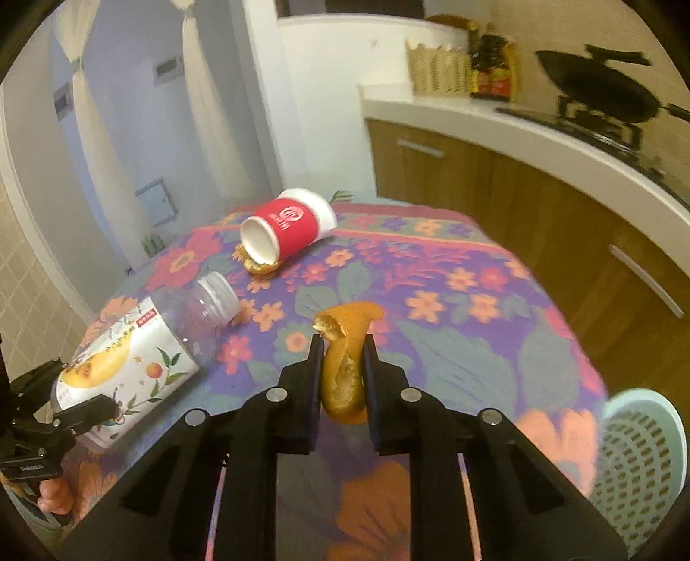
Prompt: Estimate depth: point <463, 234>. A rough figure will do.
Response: Around 0.26 meters.

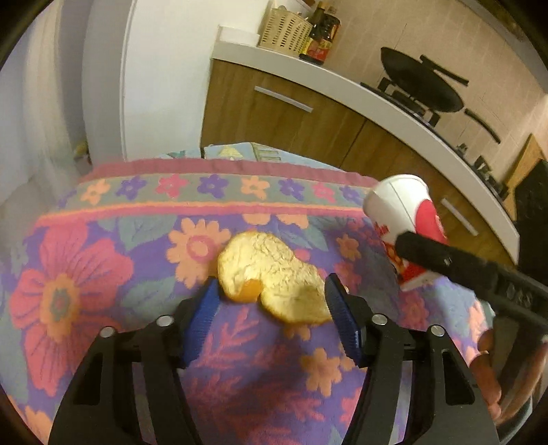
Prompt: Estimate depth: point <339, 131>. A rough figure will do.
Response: Around 0.39 meters.

